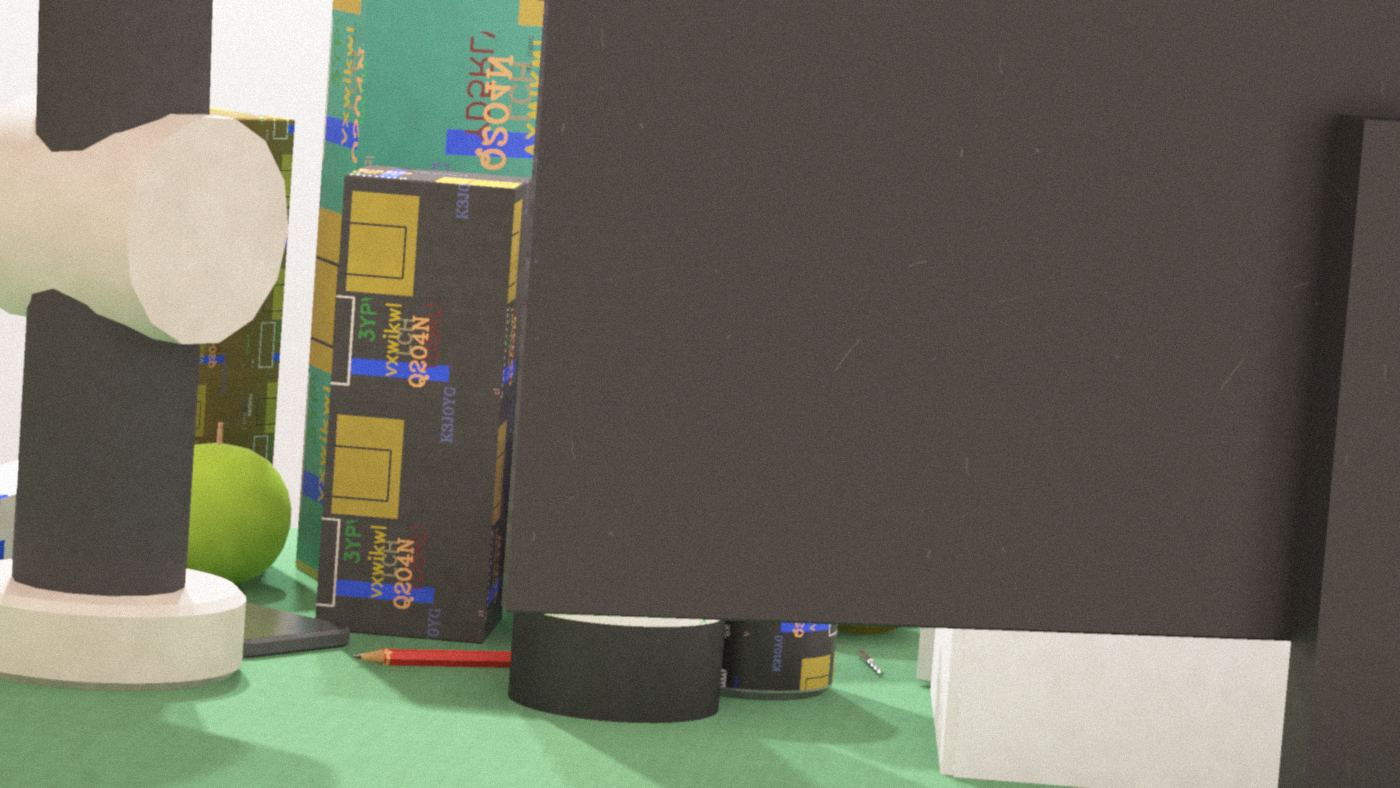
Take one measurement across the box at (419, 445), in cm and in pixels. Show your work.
Real size ~ 20.6 cm
Endpoints: (407, 637), (438, 171)
Apparent size = sqrt((438 - 407)**2 + (637 - 171)**2) = 467 px
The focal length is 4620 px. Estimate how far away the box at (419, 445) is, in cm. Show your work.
Distance = focal length * real size / apparent size = 4620 * 20.6 / 467 = 203.8 cm
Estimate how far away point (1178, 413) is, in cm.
159.2
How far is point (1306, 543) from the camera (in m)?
1.600
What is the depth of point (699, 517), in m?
1.560
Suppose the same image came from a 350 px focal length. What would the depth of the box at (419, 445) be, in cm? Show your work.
Distance = focal length * real size / apparent size = 350 * 20.6 / 467 = 15.4 cm
